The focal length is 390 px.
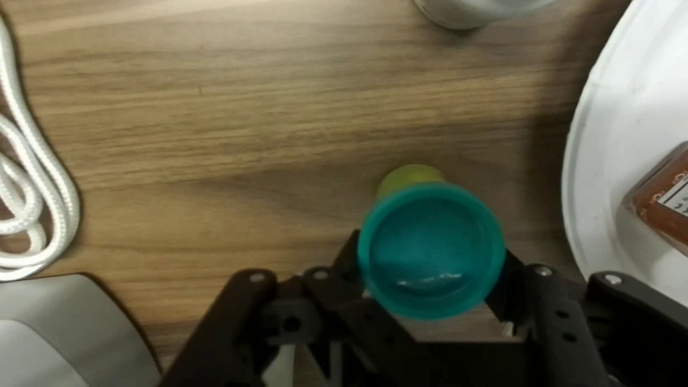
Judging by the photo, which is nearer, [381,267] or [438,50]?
[381,267]

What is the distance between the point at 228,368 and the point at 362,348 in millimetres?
29

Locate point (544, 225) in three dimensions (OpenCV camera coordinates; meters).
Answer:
(0.098, 0.015, 0.194)

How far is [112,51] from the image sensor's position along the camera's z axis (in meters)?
0.18

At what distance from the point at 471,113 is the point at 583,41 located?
0.05 m

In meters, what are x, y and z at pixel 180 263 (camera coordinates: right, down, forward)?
(-0.089, 0.036, 0.212)

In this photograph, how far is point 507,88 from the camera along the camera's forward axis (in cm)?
17.3

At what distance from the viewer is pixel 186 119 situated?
0.606 feet

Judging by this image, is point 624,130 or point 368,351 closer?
point 368,351

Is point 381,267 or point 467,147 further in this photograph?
point 467,147

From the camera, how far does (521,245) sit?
7.82 inches

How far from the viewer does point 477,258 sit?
0.14 m

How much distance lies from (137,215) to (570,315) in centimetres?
19.5

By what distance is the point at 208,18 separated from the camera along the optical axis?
170mm

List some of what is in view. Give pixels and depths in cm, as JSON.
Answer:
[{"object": "teal lid", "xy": [431, 251], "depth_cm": 14.4}]

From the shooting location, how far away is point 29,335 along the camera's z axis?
0.17m

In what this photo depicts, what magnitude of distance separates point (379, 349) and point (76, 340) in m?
0.17

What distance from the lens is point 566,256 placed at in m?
0.20
